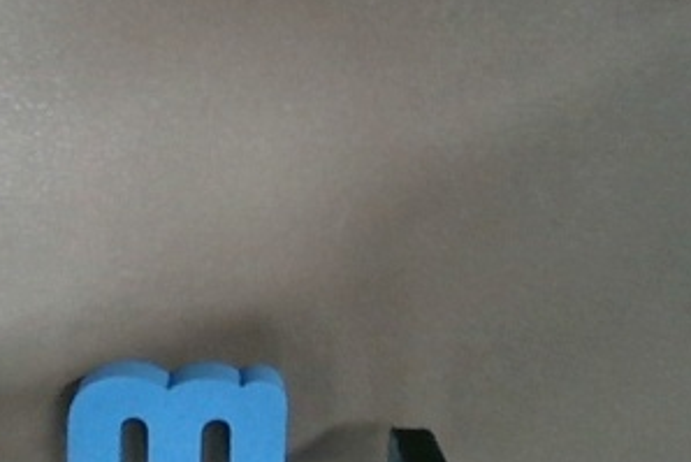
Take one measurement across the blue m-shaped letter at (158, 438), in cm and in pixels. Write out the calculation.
Physical size ≈ 3.7 cm
Edges: (66, 438), (286, 438)
Size in the image = 286 - 66 = 220 px
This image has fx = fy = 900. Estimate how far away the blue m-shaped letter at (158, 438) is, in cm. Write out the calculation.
Distance = focal length · physical size / size in the image = 900 · 3.7 / 220 = 15.1 cm
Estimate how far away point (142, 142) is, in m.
0.15
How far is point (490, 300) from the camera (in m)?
0.15
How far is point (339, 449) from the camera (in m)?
0.16
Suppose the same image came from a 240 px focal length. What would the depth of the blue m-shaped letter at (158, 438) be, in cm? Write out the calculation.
Distance = focal length · physical size / size in the image = 240 · 3.7 / 220 = 4.0 cm
